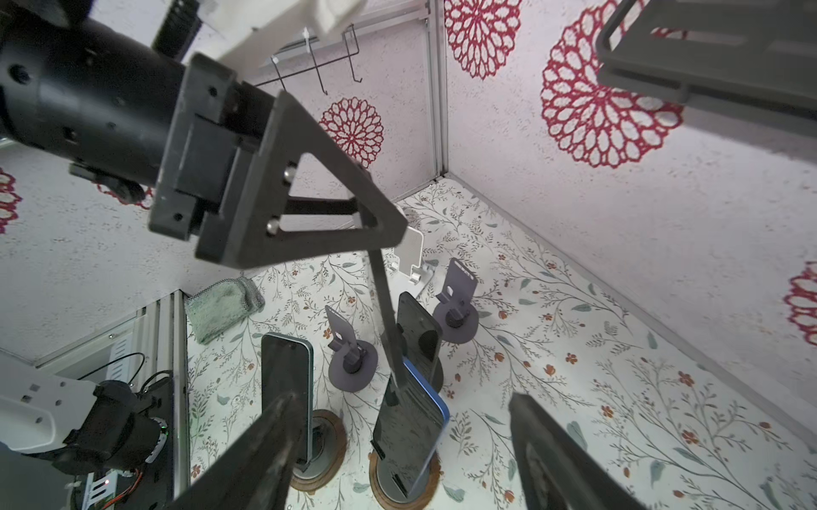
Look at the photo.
Prompt: The gripper tips — how far from the blue-rimmed phone at (412, 418)? I need it in centimeters. Digits only.
Response: 21

Prompt: Which way should I jog the tool to line it up with the black phone at (287, 355), left or right?
Response: left

Prompt: How far forward along the approach axis does the black phone at (287, 355) sit relative to the gripper's fingertips? I need it in centimeters. Digits only.
Response: 18

